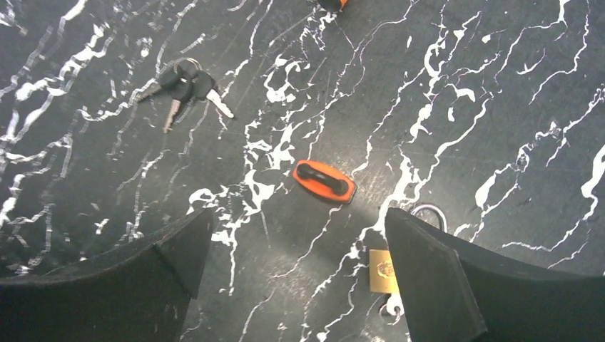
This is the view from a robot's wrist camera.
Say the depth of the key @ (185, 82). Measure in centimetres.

26.8 centimetres

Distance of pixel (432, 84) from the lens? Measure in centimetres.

24.6 centimetres

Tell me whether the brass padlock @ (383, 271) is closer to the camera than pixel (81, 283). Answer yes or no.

No

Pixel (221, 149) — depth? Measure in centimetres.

26.6 centimetres

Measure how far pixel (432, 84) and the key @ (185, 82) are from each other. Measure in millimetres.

207 millimetres

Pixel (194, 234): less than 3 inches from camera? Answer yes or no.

No

